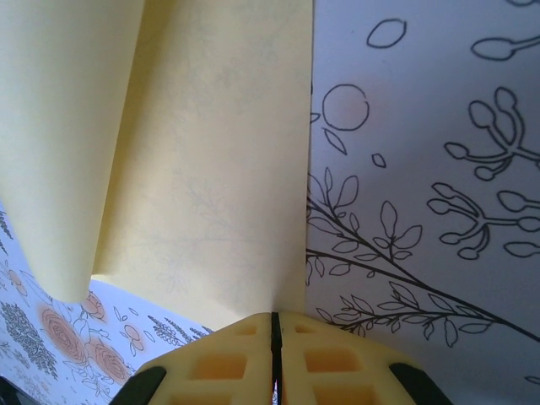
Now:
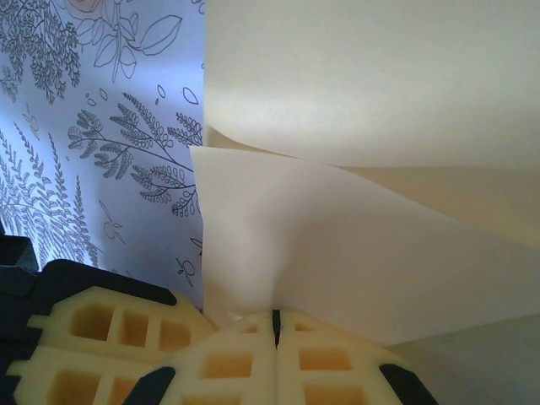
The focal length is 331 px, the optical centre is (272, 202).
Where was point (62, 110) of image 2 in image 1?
out of view
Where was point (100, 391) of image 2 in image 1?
out of view
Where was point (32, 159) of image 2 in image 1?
out of view
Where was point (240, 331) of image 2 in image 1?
on the gripper
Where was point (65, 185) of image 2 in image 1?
out of view
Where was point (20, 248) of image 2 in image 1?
out of view
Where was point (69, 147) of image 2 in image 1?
out of view
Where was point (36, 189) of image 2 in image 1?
out of view
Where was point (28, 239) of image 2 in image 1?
out of view
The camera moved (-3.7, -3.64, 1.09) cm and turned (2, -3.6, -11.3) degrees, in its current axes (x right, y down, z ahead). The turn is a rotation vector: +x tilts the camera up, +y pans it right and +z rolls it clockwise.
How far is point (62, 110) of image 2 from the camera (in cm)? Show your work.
In image 1: out of view, so can't triangulate
Estimated depth ≈ 14.3 cm
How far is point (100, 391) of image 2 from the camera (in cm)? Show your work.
In image 1: out of view, so can't triangulate
Estimated depth ≈ 7.7 cm
